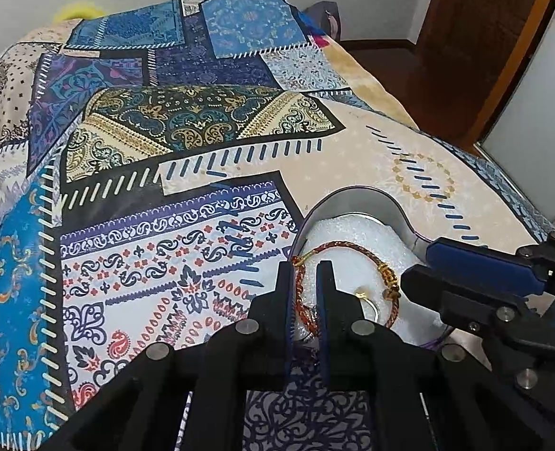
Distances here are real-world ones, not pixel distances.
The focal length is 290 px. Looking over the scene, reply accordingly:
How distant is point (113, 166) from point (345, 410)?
0.216 m

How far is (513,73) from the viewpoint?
682 millimetres

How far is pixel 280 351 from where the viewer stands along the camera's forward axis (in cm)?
7.7

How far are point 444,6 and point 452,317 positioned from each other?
6.790 ft

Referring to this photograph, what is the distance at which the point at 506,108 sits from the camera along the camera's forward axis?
2.649ft

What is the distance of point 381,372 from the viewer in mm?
63

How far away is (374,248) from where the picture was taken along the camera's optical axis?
0.517ft

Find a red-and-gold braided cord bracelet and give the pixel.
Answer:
(346, 246)

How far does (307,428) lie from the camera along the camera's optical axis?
0.398 ft

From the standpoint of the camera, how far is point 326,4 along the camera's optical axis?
1.048 metres

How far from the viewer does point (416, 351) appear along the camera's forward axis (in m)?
0.071

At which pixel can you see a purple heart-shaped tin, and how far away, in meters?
(355, 195), 0.165 meters

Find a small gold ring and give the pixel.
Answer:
(362, 294)

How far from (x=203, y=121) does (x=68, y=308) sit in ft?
0.568

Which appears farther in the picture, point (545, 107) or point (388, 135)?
point (545, 107)

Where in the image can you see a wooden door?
(497, 10)

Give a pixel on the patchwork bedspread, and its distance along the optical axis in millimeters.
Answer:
(194, 156), 203 millimeters

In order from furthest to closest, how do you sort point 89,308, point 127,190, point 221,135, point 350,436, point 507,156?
point 507,156
point 221,135
point 127,190
point 89,308
point 350,436

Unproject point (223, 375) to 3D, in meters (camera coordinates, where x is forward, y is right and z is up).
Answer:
(0.064, -0.014, -0.037)

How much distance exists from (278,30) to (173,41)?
217 mm

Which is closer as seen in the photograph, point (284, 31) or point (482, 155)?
point (284, 31)

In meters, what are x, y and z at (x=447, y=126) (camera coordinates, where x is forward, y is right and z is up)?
(1.275, 0.884, 0.510)
